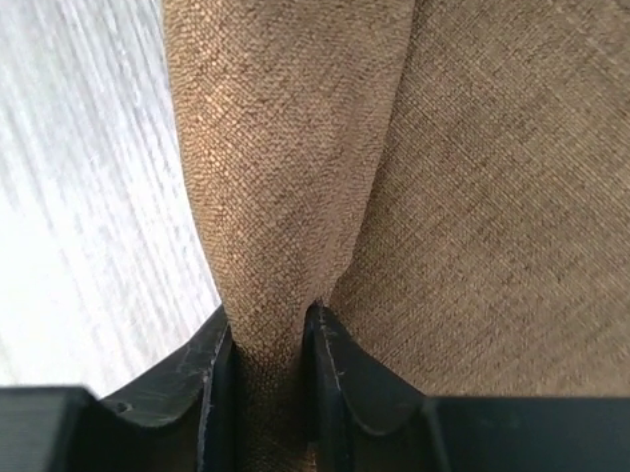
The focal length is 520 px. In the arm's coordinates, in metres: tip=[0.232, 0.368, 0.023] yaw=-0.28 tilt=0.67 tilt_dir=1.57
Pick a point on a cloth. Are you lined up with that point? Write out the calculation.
Cloth: pixel (447, 136)
Where the gripper would land if lowered straight down: (282, 312)
Offset right in the picture ≈ 0.043 m
Offset up in the picture ≈ 0.052 m
Picture right, in the arm's axes = (cos(yaw), sin(yaw)) = (cos(-0.28), sin(-0.28)) = (0.961, -0.276)
Picture up, in the arm's axes = (-sin(yaw), cos(yaw)) = (0.276, 0.961)
Move = offset right × picture right + offset up × picture up = 0.043 × (0.961, -0.276) + 0.052 × (0.276, 0.961) = (0.056, 0.038) m
Target = tip + move = (0.232, 0.368) + (0.056, 0.038) = (0.288, 0.406) m
Distance to move = √(0.056² + 0.038²) = 0.068 m
Lined up (within 0.02 m)? 0.068 ≥ 0.02, so no
